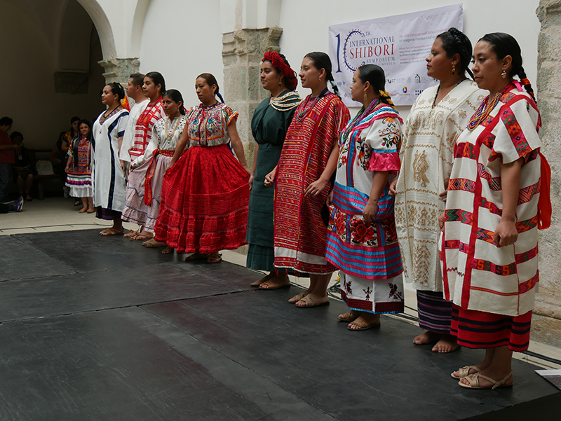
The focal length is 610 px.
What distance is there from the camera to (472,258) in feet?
8.09

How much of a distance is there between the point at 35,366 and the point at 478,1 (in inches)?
137

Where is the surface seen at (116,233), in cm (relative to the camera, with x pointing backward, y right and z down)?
(-639, -172, 24)

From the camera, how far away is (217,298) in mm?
4016

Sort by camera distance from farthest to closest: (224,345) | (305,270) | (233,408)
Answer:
(305,270), (224,345), (233,408)

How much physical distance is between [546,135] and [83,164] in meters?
7.48

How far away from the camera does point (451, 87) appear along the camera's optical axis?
292 centimetres

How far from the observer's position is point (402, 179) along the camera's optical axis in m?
3.03

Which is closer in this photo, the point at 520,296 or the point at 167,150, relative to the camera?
the point at 520,296

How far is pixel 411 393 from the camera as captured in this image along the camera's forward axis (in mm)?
2537

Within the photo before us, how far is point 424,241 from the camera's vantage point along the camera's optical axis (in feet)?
9.68

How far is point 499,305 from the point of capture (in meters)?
2.42

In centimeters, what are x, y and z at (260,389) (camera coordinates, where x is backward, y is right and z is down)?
(-256, -8, 76)

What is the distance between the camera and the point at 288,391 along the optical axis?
2.55 metres

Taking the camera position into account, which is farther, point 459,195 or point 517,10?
point 517,10

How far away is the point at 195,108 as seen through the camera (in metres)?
4.98

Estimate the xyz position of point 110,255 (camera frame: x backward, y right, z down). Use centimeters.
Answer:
(-533, -149, 39)

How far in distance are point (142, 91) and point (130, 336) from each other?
131 inches

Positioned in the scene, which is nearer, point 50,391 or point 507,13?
point 50,391

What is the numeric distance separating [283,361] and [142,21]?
6.76m

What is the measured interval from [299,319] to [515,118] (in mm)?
1760

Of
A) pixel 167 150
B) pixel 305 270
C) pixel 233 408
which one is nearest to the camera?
pixel 233 408

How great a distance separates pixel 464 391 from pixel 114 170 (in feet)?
15.1
